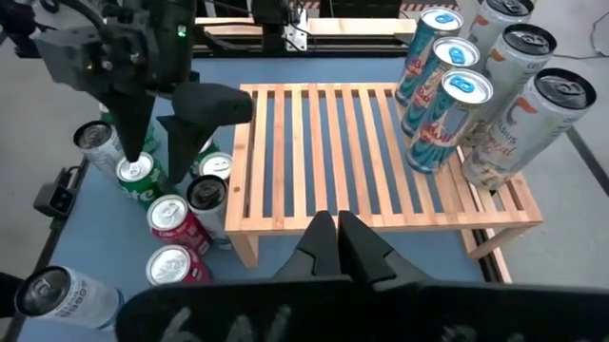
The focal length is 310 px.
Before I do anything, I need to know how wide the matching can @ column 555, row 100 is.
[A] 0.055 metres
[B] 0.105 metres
A
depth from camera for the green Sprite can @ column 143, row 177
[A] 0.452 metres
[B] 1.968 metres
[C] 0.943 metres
A
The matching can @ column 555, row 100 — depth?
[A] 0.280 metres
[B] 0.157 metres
A
